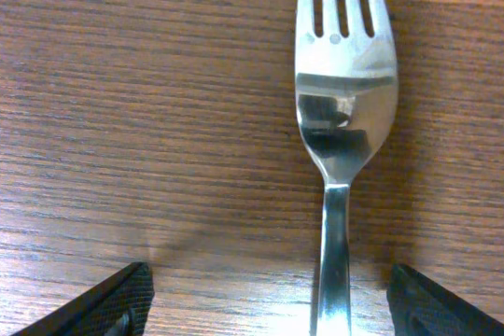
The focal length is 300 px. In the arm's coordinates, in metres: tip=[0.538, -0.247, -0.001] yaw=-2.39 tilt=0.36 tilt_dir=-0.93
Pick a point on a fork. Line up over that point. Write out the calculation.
Fork: pixel (345, 65)
Spot straight below the gripper: (265, 272)
Offset right in the picture ≈ 0.021 m
Offset up in the picture ≈ 0.062 m
Picture right, in the arm's axes = (cos(yaw), sin(yaw)) = (cos(-2.39), sin(-2.39)) = (-0.731, -0.683)
Picture up, in the arm's axes = (-sin(yaw), cos(yaw)) = (0.683, -0.731)
Move = offset right · picture right + offset up · picture up = 0.021 · (-0.731, -0.683) + 0.062 · (0.683, -0.731) = (0.027, -0.060) m
Target = tip + move = (0.538, -0.247) + (0.027, -0.060) = (0.565, -0.307) m
Distance to move = √(0.027² + (-0.060)²) = 0.066 m
Lined up to begin with (within 0.02 m)? 0.066 ≥ 0.02, so no
